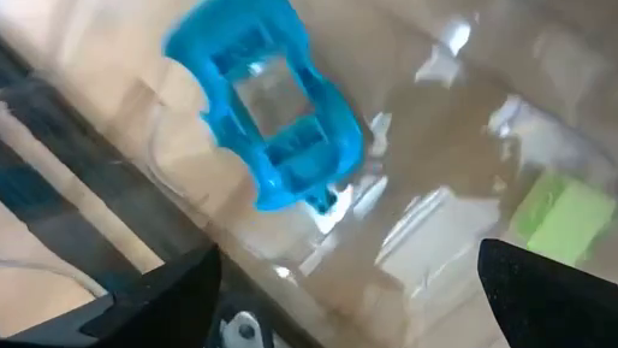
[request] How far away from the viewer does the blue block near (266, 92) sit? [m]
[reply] The camera is 0.210 m from the blue block near (266, 92).
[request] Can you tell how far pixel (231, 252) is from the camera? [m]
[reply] About 0.232 m.
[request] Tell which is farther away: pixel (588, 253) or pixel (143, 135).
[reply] Farther: pixel (143, 135)
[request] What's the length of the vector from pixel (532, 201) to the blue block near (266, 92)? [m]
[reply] 0.145 m
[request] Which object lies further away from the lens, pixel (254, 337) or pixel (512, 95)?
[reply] Pixel (254, 337) sits farther back.
